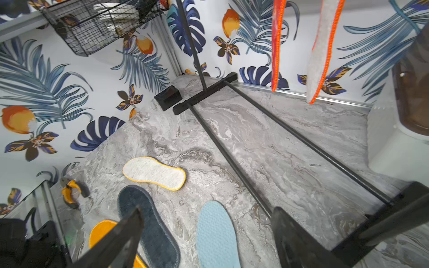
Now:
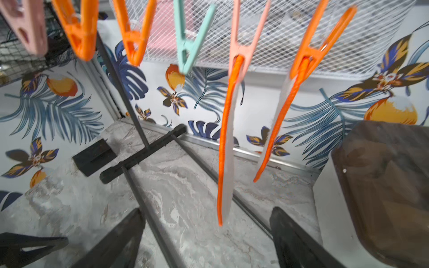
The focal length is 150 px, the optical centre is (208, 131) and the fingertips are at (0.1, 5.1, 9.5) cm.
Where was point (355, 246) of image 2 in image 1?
[395, 131]
